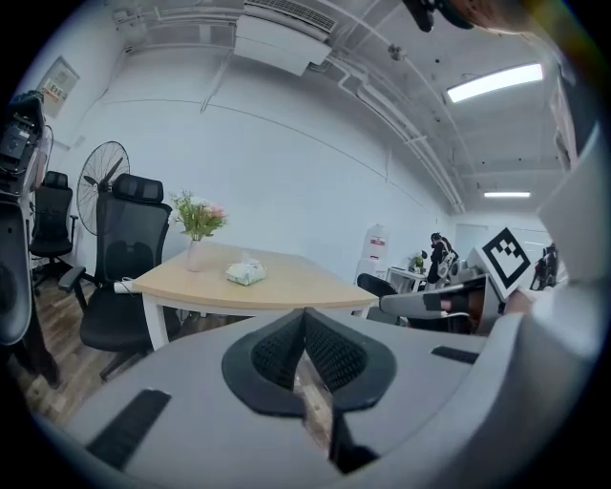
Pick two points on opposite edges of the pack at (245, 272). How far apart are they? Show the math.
True size ≈ 10.7 cm
Endpoints: (237, 262), (253, 283)
Size in the image = √((253 - 237)² + (283 - 262)²) = 26 px
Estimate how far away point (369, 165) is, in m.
1.95
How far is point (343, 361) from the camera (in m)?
0.06
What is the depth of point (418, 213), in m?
2.67
